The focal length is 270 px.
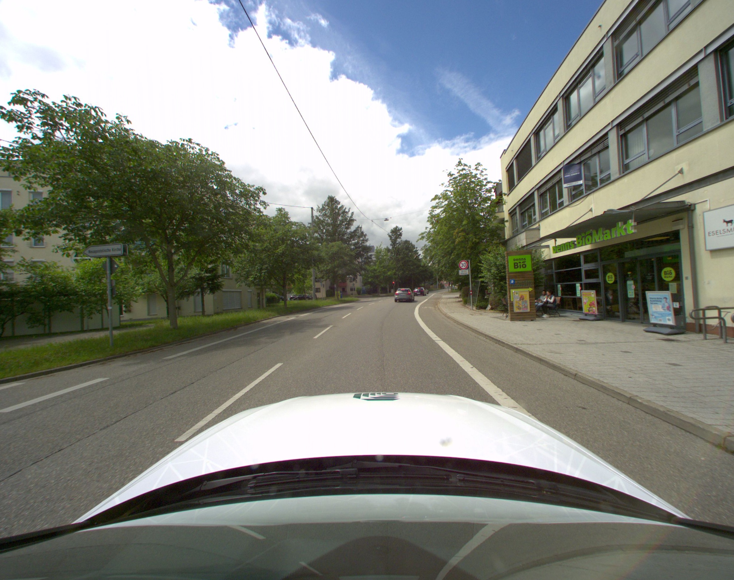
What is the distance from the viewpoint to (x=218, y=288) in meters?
22.7

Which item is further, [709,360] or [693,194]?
[693,194]

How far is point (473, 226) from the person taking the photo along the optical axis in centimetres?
2006

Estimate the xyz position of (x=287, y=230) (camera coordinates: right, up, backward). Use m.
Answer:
(-6.69, 4.47, -21.61)

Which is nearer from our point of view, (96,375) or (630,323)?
(96,375)

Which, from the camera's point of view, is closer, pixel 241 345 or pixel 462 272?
pixel 241 345

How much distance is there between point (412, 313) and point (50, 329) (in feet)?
66.2

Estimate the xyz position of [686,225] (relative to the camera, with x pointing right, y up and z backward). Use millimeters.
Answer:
(8574, 1681, -7496)

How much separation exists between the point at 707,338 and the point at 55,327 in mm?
26862

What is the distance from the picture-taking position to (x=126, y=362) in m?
6.91

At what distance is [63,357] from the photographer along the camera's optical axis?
693cm

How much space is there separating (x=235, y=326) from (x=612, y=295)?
16.9m

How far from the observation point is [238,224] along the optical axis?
1352cm

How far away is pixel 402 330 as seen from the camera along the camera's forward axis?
1016 centimetres

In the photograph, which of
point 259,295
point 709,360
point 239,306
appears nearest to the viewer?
point 709,360

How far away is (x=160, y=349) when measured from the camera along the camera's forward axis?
8618mm

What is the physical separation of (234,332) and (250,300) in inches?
929

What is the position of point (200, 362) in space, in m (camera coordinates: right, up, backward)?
(-3.96, -1.70, -6.32)

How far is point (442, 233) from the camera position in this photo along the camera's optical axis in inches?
818

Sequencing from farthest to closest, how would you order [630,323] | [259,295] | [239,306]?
[259,295], [239,306], [630,323]

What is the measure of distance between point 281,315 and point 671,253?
19067mm

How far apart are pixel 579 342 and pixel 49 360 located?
13.3 m

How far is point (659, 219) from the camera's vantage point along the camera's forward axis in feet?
27.3
